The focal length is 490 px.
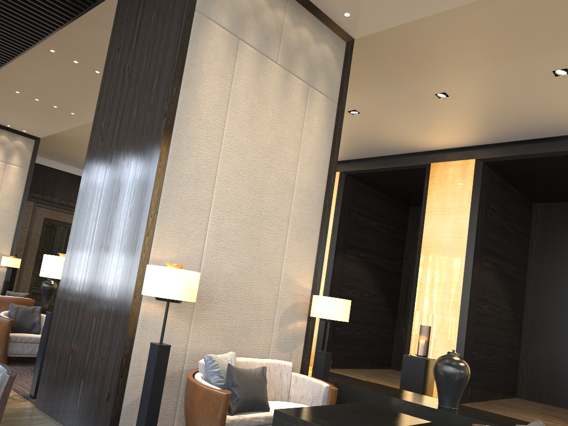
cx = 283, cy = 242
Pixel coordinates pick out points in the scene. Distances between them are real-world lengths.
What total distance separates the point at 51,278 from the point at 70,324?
725mm

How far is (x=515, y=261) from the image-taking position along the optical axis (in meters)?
9.86

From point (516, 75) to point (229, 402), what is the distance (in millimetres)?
5247

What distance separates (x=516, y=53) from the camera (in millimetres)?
5615

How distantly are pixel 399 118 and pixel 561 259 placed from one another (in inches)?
196

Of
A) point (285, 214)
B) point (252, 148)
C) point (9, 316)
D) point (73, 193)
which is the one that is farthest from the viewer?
point (73, 193)

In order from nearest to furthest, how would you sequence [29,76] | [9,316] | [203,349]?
[203,349], [9,316], [29,76]

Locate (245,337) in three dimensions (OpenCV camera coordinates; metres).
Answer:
(-0.34, 0.85, 4.37)

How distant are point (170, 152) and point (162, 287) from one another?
111cm

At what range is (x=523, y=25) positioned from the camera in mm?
5091

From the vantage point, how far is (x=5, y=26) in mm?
5839

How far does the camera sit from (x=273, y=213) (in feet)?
15.1

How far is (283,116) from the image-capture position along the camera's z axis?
4.67 metres

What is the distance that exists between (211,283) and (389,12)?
319cm

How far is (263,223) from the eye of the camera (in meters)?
4.50

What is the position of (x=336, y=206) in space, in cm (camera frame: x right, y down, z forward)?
(112, -77, 1051)

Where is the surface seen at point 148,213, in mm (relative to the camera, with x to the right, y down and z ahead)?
(-997, -212, 3609)

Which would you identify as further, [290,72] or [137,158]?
[290,72]

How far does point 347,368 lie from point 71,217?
9709mm

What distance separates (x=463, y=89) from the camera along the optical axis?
6635mm

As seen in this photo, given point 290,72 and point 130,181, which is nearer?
point 130,181

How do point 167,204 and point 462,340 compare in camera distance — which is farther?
point 462,340

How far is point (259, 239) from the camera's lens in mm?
4475
